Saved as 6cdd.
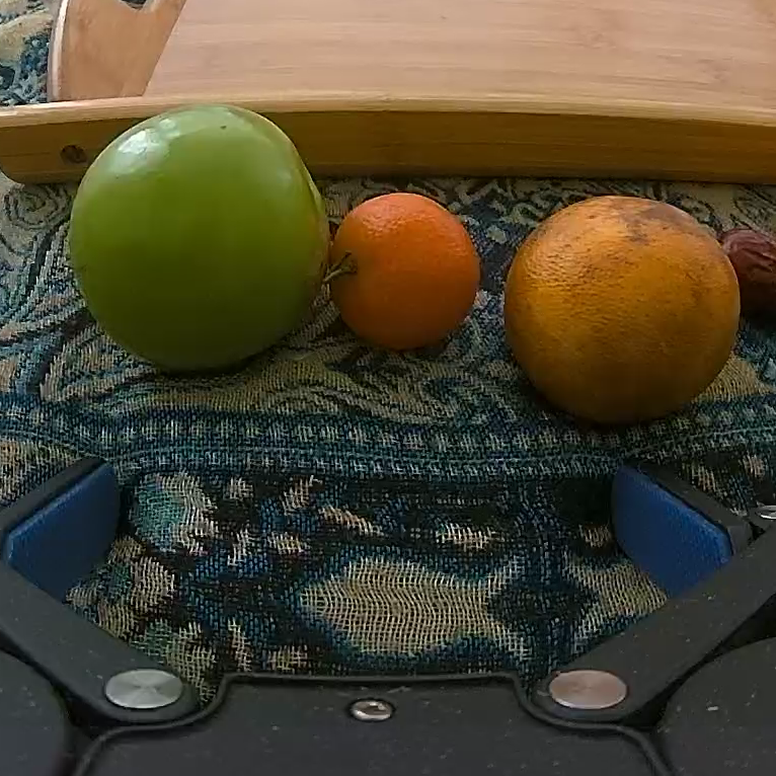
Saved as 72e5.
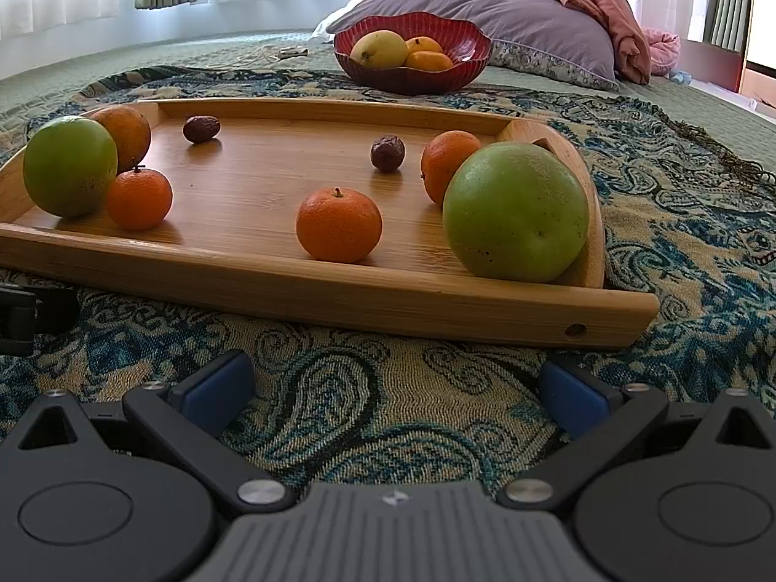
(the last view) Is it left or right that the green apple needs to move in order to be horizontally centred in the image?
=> left
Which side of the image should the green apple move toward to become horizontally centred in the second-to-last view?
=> right
